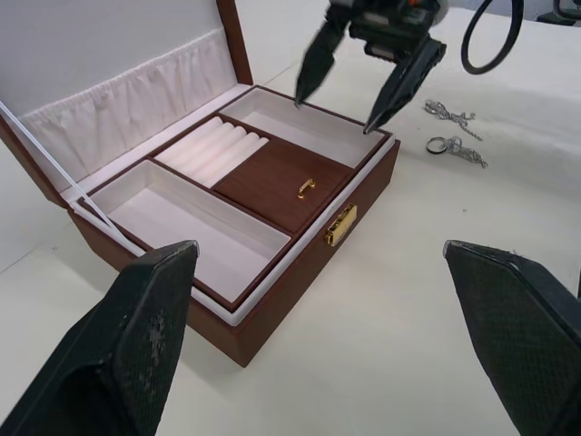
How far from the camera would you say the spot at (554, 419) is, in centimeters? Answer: 6.2 cm
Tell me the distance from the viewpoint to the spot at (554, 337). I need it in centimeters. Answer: 6.1 cm
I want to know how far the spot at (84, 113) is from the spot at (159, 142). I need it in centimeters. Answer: 6.4 cm
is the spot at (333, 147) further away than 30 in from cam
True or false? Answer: false
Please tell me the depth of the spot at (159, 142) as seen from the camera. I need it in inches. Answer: 12.7 in
